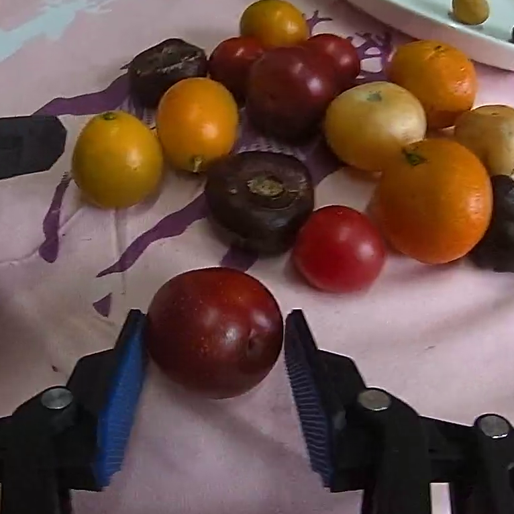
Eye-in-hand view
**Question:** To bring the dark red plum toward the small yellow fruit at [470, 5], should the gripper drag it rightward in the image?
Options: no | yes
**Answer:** yes

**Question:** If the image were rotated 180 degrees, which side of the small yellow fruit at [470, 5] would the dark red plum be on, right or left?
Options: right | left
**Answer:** right

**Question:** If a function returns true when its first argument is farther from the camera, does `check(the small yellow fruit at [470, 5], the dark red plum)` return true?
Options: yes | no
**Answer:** yes

